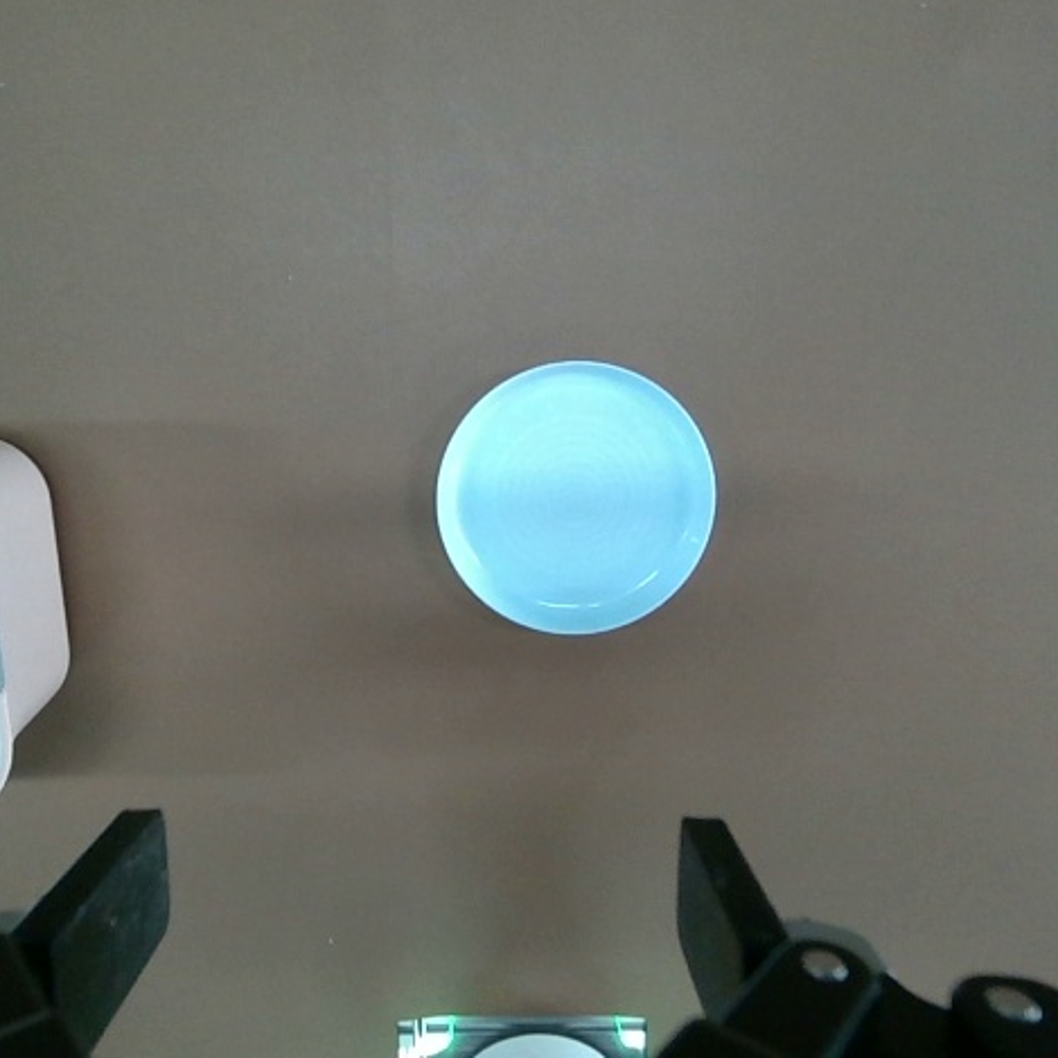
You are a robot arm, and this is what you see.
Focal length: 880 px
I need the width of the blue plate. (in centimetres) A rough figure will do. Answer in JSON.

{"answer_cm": 18}

